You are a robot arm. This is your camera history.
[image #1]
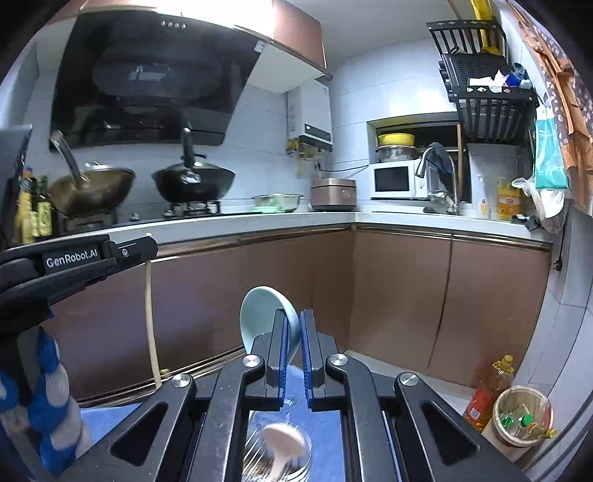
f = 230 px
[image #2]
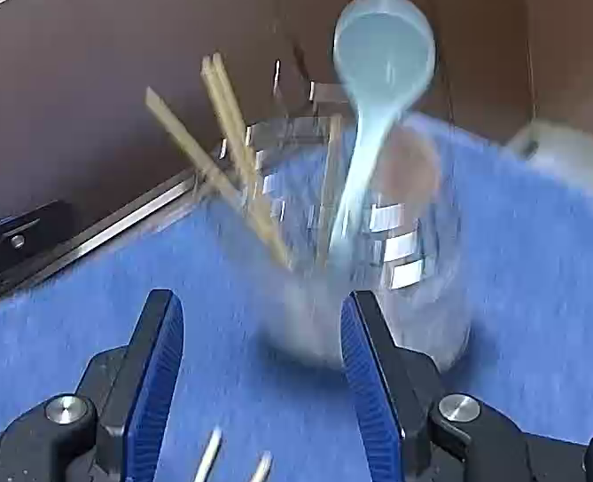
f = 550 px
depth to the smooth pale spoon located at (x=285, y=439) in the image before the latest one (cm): 17
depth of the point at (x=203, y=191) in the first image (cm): 73
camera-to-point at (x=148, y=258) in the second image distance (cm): 50
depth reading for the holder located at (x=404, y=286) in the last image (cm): 28
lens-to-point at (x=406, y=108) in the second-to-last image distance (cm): 118
